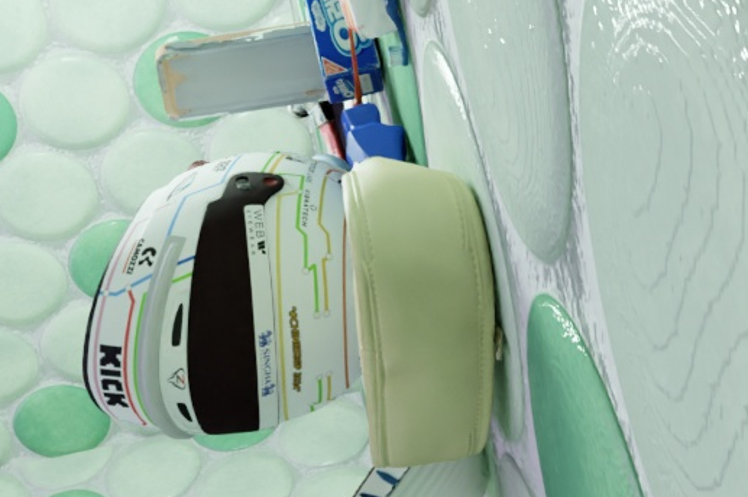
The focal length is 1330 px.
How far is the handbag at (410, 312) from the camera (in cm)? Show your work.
Edge pixels: (412, 163), (439, 463)
Real size ≈ 20.5 cm
Size in the image = sqrt((439 - 412)^2 + (463 - 163)^2) = 301 px
Distance = focal length * real size / size in the image = 1330 * 20.5 / 301 = 90.6 cm
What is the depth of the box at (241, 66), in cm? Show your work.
Edge pixels: (158, 82), (319, 61)
Real size ≈ 16.7 cm
Size in the image = sqrt((319 - 158)^2 + (82 - 61)^2) = 162 px
Distance = focal length * real size / size in the image = 1330 * 16.7 / 162 = 137.1 cm
